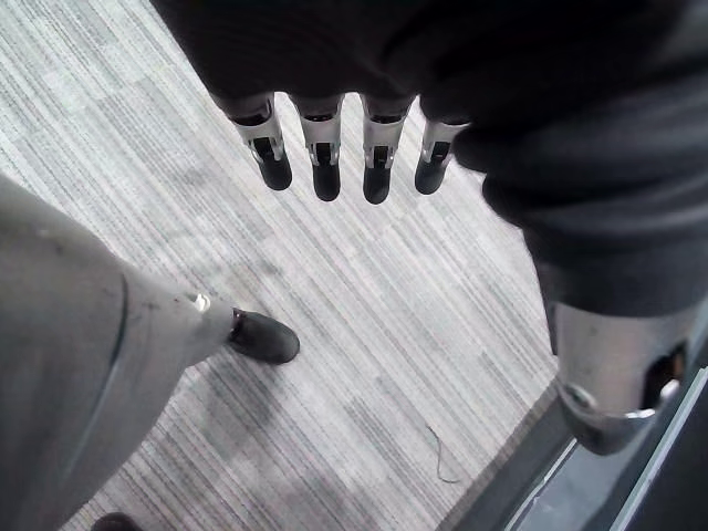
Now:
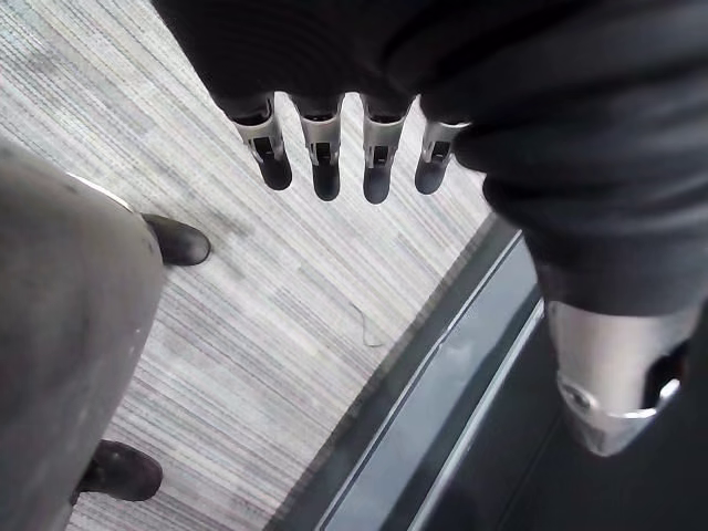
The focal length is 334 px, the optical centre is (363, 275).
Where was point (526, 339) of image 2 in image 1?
[638, 504]
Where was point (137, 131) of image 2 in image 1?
[258, 237]
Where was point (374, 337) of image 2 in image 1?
[450, 471]
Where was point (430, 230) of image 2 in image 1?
[517, 353]
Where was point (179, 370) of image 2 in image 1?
[243, 474]
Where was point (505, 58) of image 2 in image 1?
on the gripper
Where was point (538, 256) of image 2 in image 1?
on the gripper
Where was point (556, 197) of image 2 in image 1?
on the gripper
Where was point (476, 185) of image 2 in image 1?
hidden
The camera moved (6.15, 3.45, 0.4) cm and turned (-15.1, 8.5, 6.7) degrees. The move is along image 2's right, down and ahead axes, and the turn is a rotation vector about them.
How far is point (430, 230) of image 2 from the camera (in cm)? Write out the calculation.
Same point in image 1: (517, 353)
Lens distortion: small
Corrected for the turn = (517, 353) rotated by (15.1, -8.5, -6.7) degrees = (460, 248)
Parallax in x = 460 - 430 = 30 px
Pixels from centre = 460 - 363 = 97 px
Depth = (focal length * move right - pixels from centre * move ahead) / parallax = (334 * 6.15 - 97 * 0.4) / 30 = (2054.1 - 38.8) / 30 = 2015.3 / 30 = 67.2 cm
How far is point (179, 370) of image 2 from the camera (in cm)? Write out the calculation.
Same point in image 1: (243, 474)
Lens distortion: small
Corrected for the turn = (243, 474) rotated by (15.1, -8.5, -6.7) degrees = (220, 391)
Parallax in x = 220 - 179 = 41 px
Pixels from centre = 220 - 363 = -143 px
Depth = (focal length * move right - pixels from centre * move ahead) / parallax = (334 * 6.15 - (-143) * 0.4) / 41 = (2054.1 - (-57.2)) / 41 = 2111.3 / 41 = 51.5 cm
